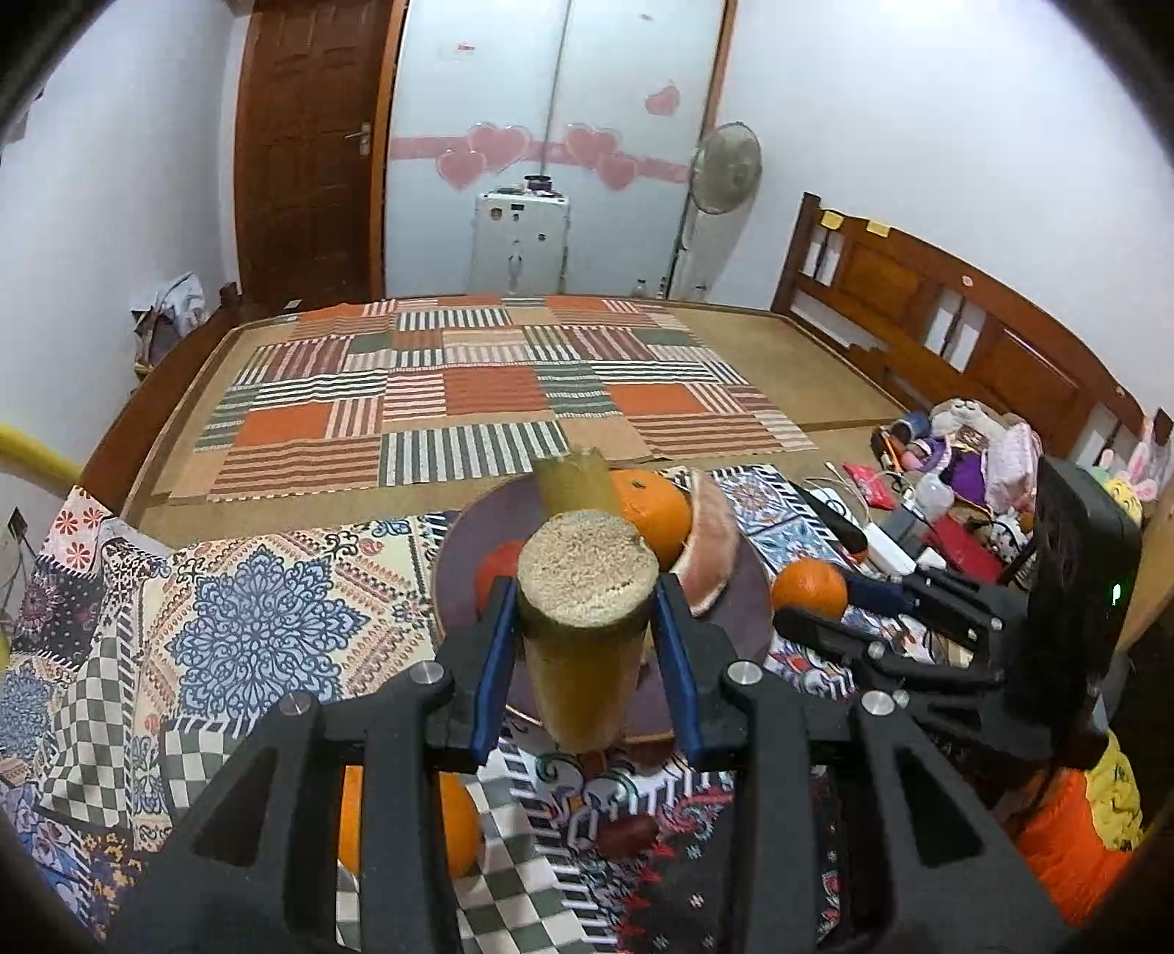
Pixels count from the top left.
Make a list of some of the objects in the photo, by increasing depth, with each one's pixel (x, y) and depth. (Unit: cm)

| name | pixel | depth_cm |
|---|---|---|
| dark red date | [624, 837] | 14.5 |
| red fruit | [502, 561] | 21.5 |
| peeled pomelo segment | [704, 567] | 24.2 |
| purple plate | [513, 509] | 29.1 |
| patchwork bed mat | [402, 392] | 76.3 |

